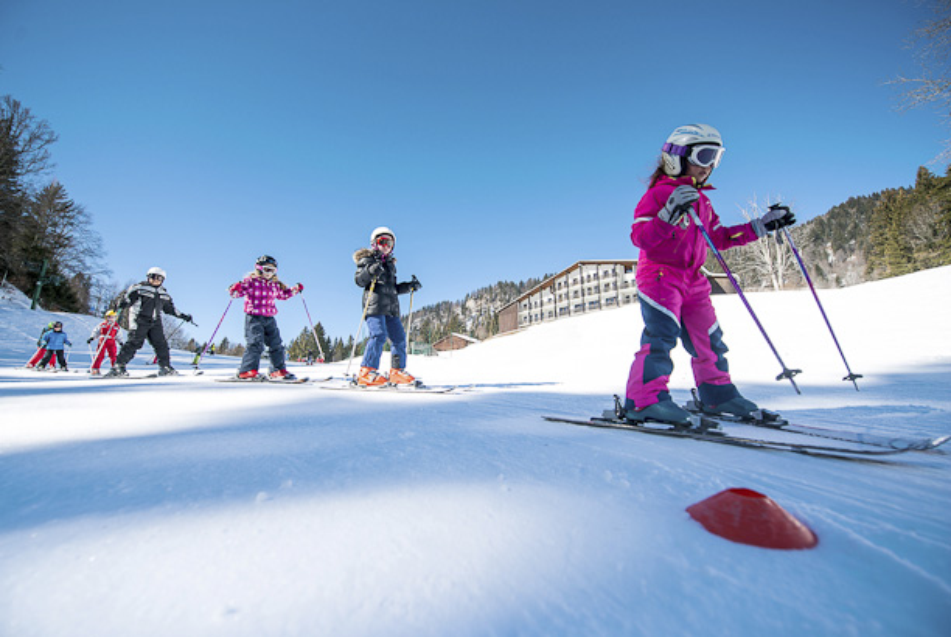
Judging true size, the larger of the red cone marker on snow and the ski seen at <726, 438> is the ski.
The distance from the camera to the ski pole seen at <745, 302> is 5.7ft.
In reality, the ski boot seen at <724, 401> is 0.4ft wide.
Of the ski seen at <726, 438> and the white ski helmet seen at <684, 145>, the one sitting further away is the white ski helmet.
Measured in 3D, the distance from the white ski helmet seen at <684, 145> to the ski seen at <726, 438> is 3.4ft.
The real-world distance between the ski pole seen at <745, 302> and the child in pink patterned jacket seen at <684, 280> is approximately 1.1ft.
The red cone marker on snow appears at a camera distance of 2.2ft.
